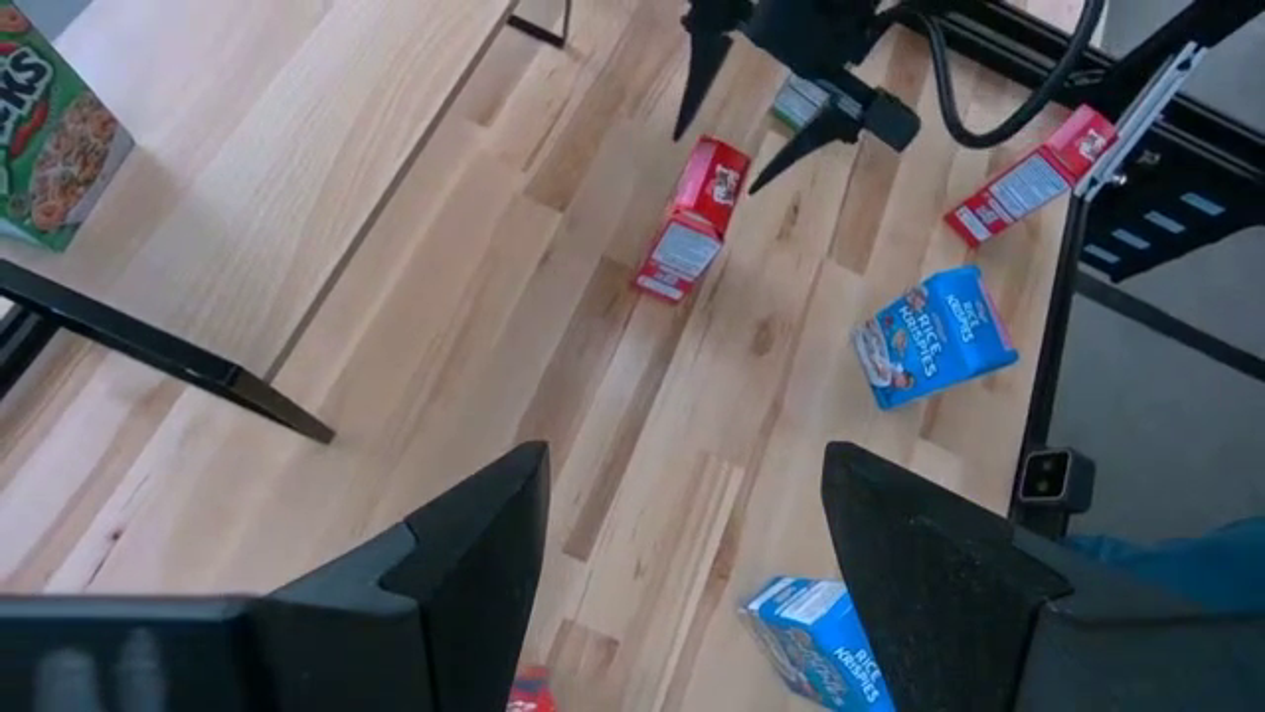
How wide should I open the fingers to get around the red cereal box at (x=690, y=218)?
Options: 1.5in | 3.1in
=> 1.5in
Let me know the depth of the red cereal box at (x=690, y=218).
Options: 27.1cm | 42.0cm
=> 42.0cm
